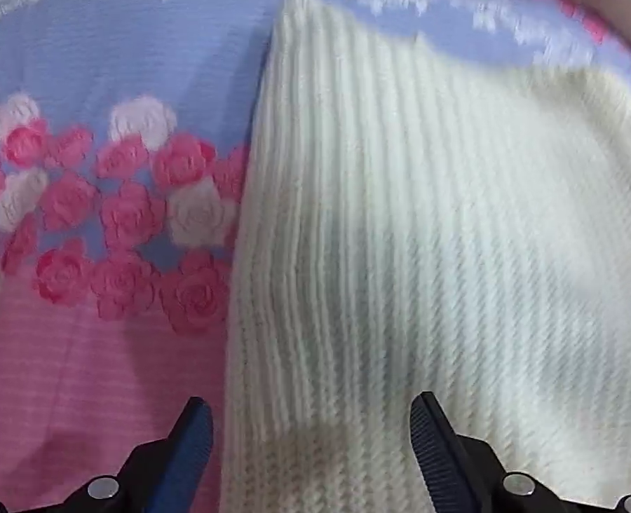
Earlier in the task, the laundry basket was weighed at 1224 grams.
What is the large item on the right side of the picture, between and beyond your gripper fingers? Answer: A white knit fabric item
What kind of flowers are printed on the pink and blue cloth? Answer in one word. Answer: Roses
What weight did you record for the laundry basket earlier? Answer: 1224 grams
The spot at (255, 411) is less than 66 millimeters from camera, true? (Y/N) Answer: N
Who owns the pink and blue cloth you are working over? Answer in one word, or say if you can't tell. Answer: I can't tell who owns it from the photo.
